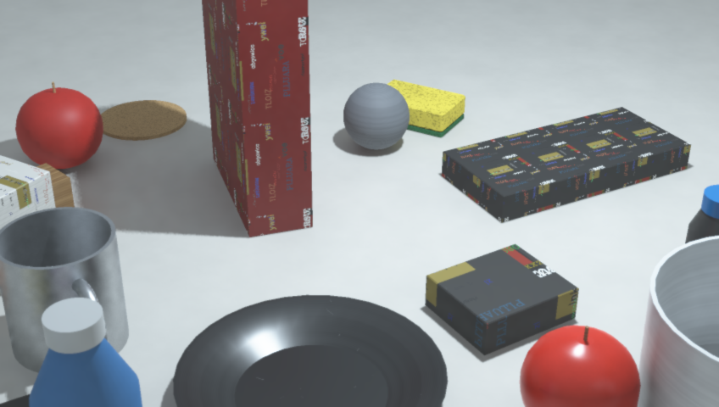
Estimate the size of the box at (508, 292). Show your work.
Actual size ≈ 9.6 cm
Edges: (443, 320), (557, 273)
Size in pixels = √((557 − 443)² + (320 − 273)²) = 123 px
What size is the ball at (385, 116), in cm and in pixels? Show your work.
Actual size ≈ 6.4 cm
Edges: (343, 116), (409, 116)
Size in pixels = 409 − 343 = 66 px
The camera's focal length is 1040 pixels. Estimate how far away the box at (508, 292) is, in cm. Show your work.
Depth = focal length × actual size / size in pixels = 1040 × 9.6 / 123 = 81.2 cm
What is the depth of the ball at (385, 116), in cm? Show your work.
Depth = focal length × actual size / size in pixels = 1040 × 6.4 / 66 = 100.8 cm
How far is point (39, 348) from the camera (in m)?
0.73
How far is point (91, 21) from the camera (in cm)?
137.8
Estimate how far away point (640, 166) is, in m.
0.98
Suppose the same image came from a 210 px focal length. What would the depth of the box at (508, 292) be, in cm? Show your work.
Depth = focal length × actual size / size in pixels = 210 × 9.6 / 123 = 16.4 cm
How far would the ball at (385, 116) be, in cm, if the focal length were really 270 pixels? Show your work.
Depth = focal length × actual size / size in pixels = 270 × 6.4 / 66 = 26.2 cm
